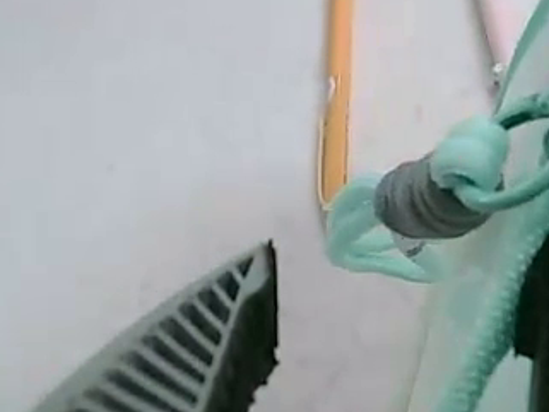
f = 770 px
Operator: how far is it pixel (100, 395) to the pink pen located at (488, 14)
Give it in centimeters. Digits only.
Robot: 29.2
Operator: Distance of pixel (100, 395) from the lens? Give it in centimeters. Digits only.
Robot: 9.8
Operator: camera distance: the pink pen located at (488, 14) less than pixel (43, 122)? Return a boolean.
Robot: True
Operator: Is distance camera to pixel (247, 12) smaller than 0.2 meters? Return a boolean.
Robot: False
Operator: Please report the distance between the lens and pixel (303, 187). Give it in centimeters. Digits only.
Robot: 34.5
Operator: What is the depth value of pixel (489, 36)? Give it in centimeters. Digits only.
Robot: 33.6
